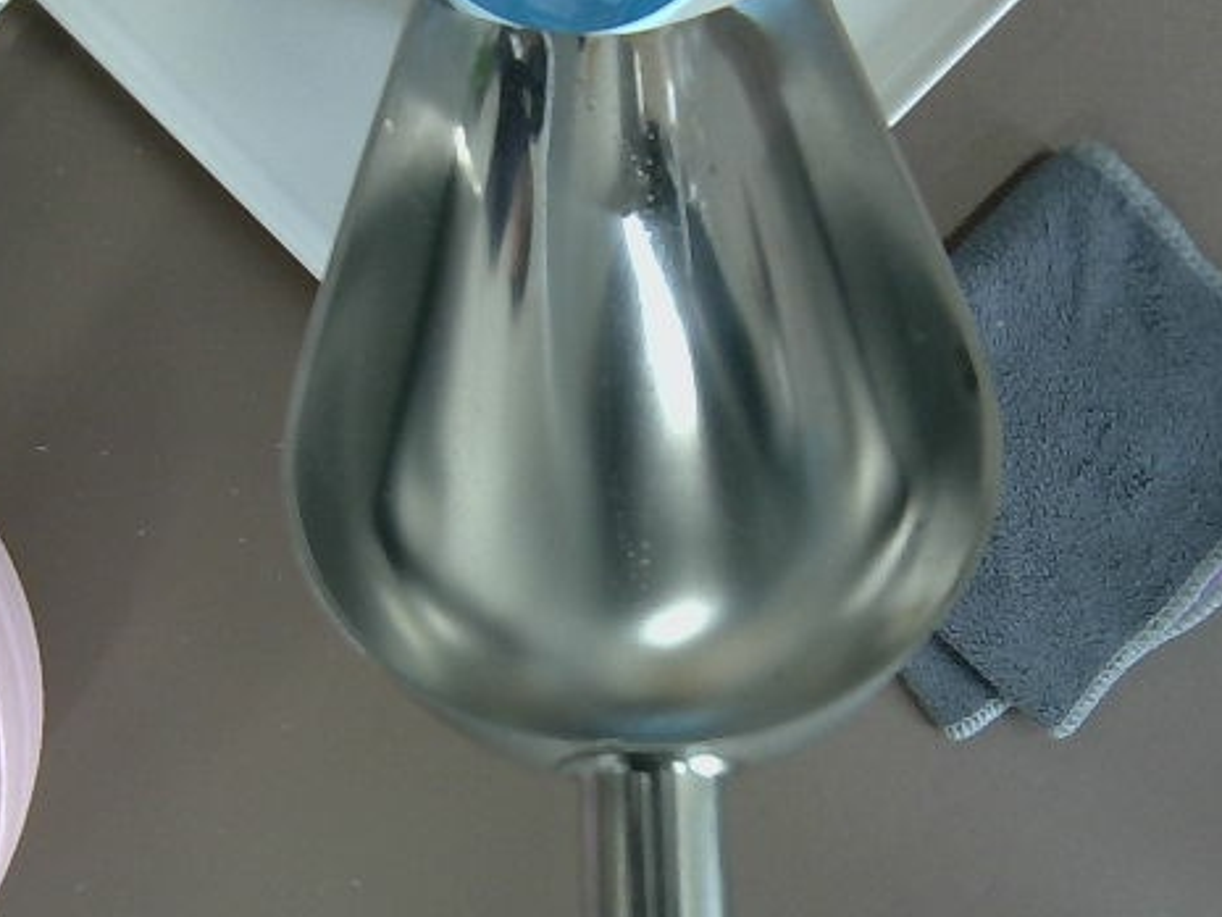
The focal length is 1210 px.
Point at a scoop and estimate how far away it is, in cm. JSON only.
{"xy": [645, 447], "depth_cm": 12.6}
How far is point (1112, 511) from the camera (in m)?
0.342
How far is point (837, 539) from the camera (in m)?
0.125
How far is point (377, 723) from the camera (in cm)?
35.9
